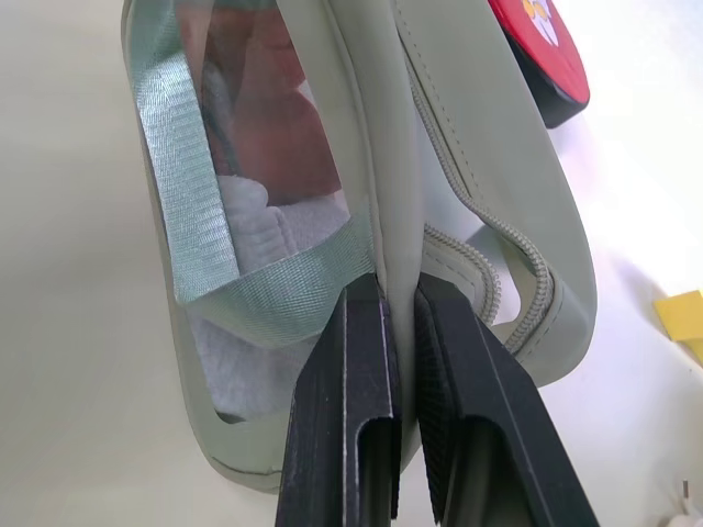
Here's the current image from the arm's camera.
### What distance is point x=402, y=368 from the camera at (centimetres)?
7.7 cm

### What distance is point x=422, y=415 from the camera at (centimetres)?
7.2 cm

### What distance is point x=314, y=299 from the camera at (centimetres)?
10.8 cm

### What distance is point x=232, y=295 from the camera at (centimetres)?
11.7 cm

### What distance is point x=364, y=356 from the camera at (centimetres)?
6.4 cm

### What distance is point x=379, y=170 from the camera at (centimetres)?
8.7 cm

